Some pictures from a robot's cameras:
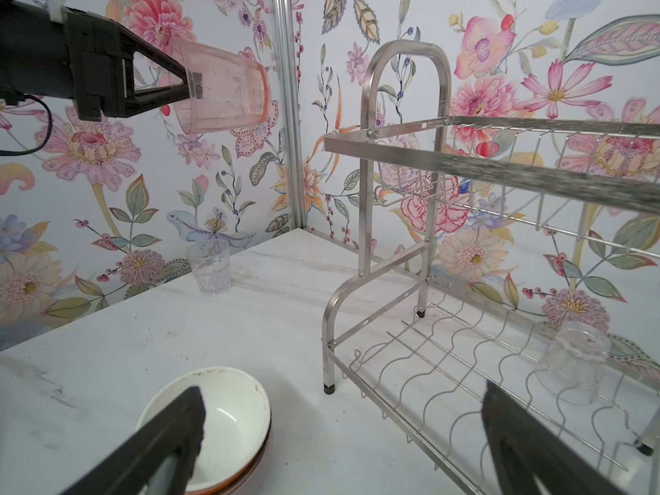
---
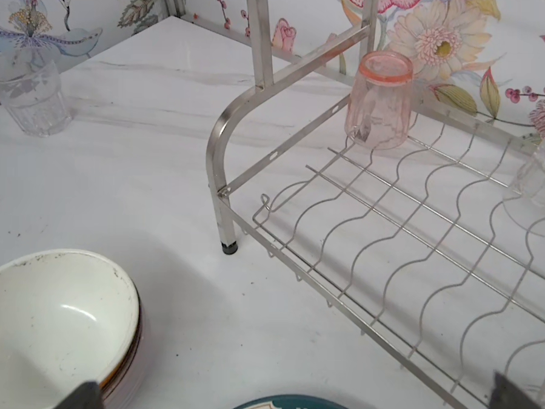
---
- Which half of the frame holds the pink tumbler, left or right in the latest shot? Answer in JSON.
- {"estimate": "right"}
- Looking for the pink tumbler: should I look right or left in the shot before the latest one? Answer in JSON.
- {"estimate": "left"}
